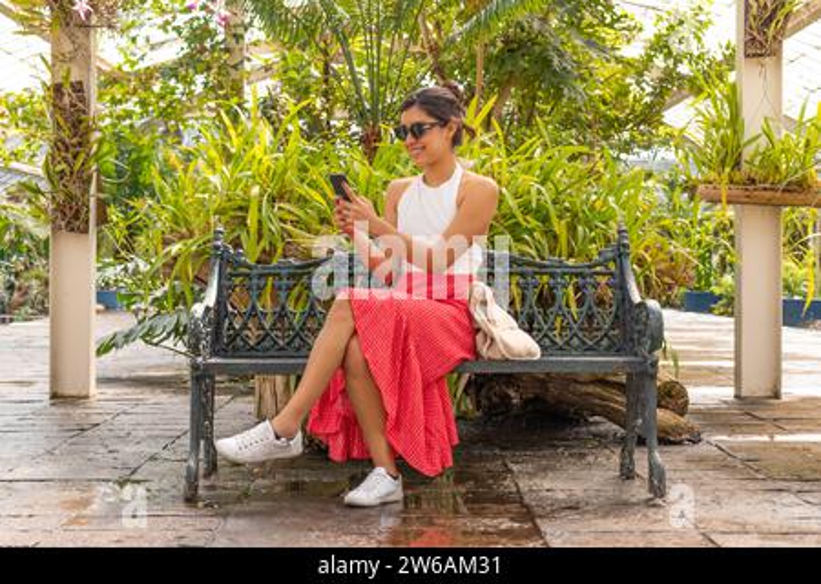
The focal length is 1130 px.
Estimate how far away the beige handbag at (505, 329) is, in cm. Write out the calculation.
Opposite edges: (473, 283), (537, 359)
Actual span ≈ 31.4 cm
Span in the image = √((537 − 473)² + (359 − 283)²) = 99 px
Depth = focal length × actual span ÷ span in the image = 1130 × 31.4 ÷ 99 = 358.4 cm
